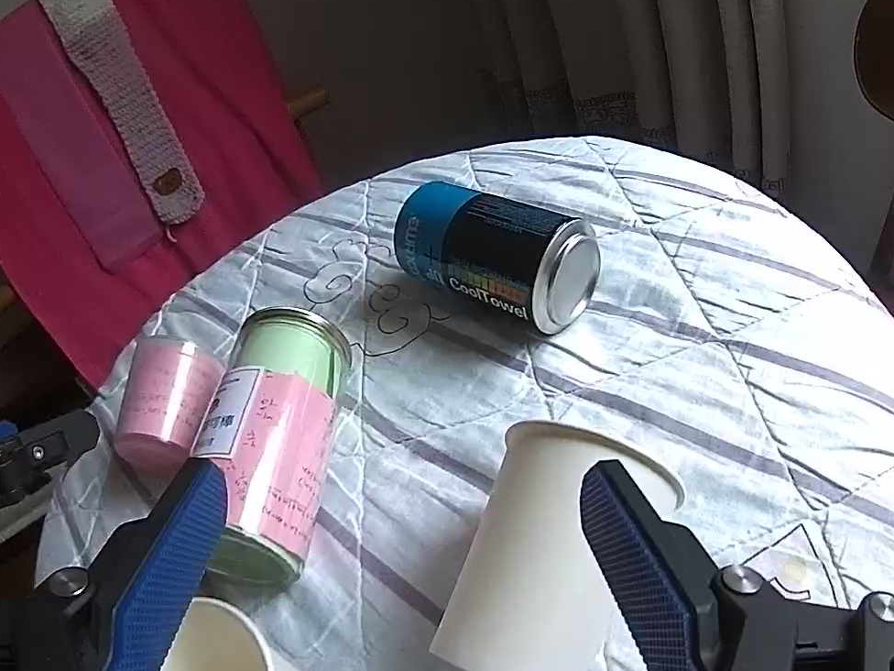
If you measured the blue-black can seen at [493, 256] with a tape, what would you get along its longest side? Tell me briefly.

around 0.123 meters

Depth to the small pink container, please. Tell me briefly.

Somewhere near 0.302 meters.

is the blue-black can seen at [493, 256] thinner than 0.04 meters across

nope

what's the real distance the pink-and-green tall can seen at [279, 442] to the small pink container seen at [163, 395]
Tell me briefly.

About 0.102 meters apart.

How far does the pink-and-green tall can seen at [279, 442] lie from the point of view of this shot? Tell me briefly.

I'd estimate 0.242 meters.

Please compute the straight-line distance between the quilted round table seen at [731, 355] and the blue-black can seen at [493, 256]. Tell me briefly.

Close to 0.133 meters.

